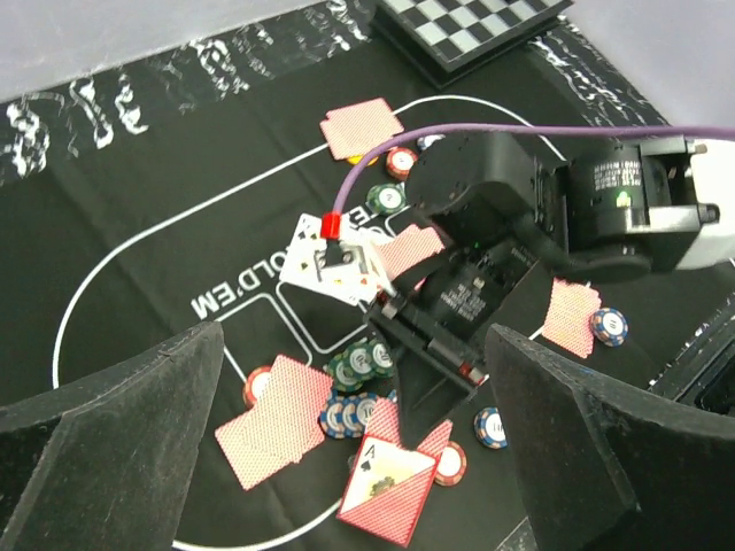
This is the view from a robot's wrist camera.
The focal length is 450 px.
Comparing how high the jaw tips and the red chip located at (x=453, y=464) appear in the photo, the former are higher.
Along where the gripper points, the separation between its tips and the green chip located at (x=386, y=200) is 342 mm.
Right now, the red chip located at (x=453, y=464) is 358 mm from the gripper tips.
